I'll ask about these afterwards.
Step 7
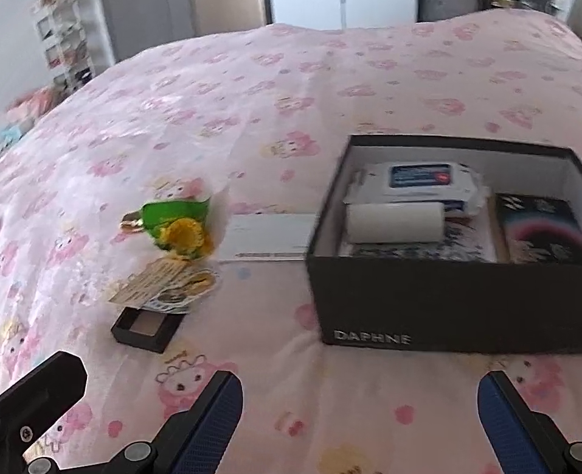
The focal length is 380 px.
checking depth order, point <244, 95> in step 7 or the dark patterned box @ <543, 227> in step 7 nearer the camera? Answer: dark patterned box @ <543, 227> in step 7
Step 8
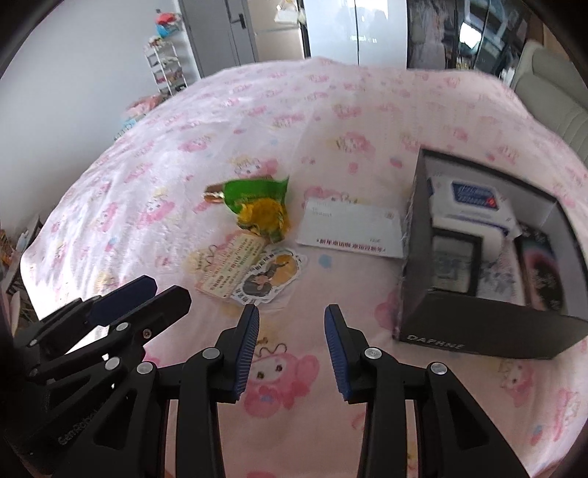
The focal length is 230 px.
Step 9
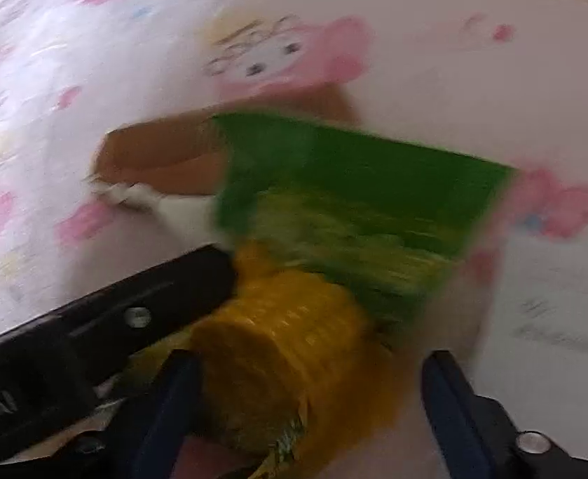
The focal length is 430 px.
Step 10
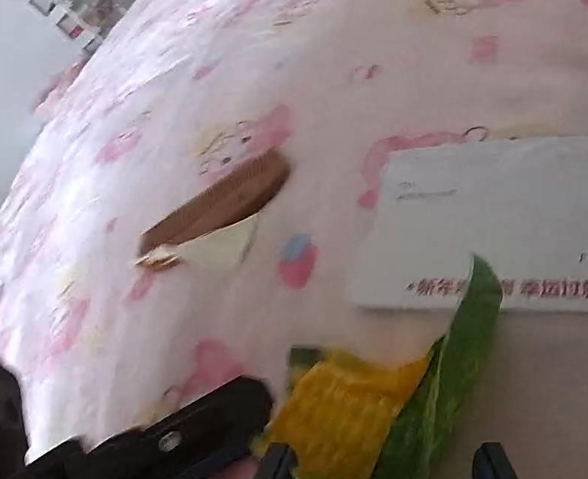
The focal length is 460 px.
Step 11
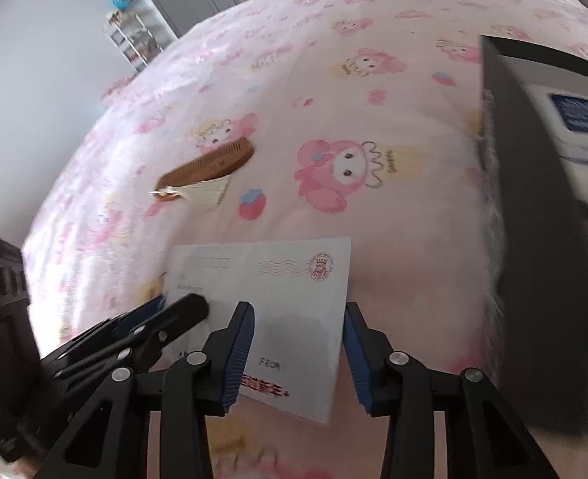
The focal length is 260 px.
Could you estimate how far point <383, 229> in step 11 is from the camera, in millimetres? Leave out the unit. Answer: 165
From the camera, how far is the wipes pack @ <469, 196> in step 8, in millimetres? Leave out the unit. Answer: 234
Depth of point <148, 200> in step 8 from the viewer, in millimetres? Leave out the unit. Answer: 379
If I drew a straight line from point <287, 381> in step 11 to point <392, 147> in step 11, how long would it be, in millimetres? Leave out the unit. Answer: 188
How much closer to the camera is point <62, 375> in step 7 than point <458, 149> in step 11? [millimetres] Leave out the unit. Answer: 68
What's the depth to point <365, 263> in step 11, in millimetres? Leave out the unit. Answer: 158
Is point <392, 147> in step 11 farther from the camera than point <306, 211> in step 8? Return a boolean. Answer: false
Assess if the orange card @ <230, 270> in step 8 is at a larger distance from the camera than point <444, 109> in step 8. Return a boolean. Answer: false
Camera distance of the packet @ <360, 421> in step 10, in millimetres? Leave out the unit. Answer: 129
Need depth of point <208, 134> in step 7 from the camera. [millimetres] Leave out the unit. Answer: 722
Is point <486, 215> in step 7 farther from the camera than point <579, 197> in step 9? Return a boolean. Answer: true
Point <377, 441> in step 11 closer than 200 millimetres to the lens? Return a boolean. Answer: true
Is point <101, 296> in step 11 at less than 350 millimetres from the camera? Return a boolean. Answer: true
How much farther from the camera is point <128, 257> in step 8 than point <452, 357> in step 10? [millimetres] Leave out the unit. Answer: 171
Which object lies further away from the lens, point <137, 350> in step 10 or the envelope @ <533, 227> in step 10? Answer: point <137, 350> in step 10
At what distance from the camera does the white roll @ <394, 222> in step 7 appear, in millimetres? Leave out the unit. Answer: 377
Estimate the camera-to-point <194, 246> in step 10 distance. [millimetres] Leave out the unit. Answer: 293
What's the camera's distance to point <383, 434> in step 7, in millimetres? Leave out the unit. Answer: 268
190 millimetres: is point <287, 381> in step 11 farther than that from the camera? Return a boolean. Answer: false
